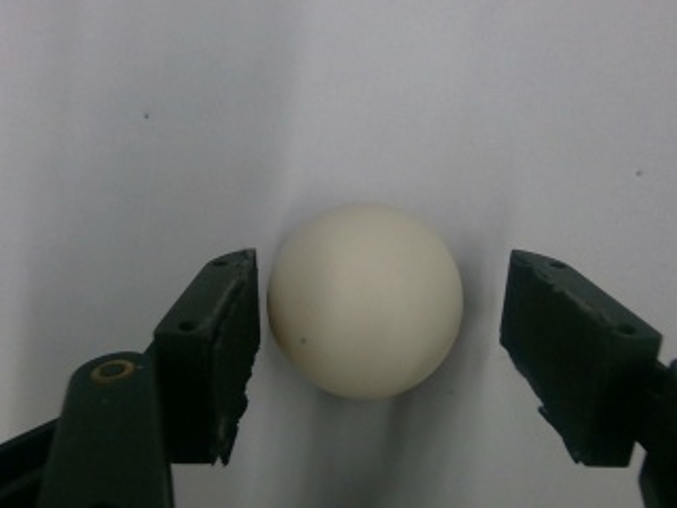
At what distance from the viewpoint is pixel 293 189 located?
0.121 m

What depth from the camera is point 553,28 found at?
0.117 m

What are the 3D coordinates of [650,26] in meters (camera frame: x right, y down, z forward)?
(0.080, -0.058, 0.116)

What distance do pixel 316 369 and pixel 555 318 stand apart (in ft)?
0.143

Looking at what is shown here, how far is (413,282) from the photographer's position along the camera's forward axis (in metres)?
0.086

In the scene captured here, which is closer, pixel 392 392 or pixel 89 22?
pixel 392 392

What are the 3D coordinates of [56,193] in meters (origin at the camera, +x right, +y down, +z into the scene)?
(-0.076, -0.016, 0.123)

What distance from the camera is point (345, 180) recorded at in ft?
0.395

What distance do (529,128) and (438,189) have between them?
2.8 centimetres

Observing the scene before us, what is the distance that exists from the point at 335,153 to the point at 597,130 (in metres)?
0.068

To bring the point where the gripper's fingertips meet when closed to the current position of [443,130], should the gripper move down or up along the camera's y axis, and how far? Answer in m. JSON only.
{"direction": "up", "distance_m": 0.040}

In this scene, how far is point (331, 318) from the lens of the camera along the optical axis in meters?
0.083

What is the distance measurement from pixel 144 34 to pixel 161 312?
73mm

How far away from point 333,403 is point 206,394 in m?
0.063

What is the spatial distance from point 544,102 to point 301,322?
86mm

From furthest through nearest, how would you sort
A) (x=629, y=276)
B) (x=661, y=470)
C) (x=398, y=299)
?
(x=629, y=276) > (x=398, y=299) > (x=661, y=470)

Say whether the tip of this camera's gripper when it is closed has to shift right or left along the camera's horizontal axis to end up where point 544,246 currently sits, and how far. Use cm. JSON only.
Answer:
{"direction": "right", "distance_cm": 4.3}

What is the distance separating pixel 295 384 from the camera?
12.3 cm

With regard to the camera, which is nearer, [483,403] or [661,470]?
[661,470]

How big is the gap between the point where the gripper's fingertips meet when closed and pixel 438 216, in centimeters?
2.4

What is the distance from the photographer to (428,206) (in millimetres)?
120

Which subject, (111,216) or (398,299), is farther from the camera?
(111,216)

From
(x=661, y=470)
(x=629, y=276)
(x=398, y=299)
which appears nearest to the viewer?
(x=661, y=470)

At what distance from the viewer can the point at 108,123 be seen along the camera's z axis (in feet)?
0.400

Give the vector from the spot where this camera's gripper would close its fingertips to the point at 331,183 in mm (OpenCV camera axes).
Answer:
(-13, -26, 7)

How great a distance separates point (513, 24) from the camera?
0.117 metres

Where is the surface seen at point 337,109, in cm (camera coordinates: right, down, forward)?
(0.0, -3.8, 12.0)
